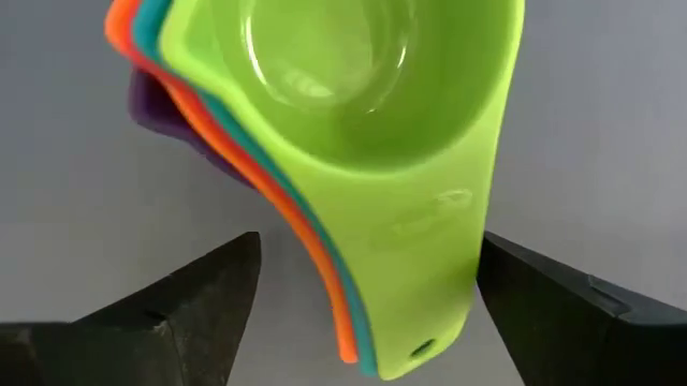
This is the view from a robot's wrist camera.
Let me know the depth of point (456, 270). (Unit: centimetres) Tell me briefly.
Somewhere near 8.9 cm.
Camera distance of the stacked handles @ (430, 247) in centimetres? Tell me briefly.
Somewhere near 8.2 cm.
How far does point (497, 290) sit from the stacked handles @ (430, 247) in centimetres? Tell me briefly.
About 2.9 cm apart.
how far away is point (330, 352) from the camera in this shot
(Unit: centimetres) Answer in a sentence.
That's 12.8 cm.
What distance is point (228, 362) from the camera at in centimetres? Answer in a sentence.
That's 8.3 cm.
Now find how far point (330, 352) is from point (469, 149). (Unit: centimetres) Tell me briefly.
Looks like 9.1 cm.
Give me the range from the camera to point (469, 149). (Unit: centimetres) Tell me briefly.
7.5 cm or so.
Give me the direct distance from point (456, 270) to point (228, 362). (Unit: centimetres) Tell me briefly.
Just about 6.0 cm.
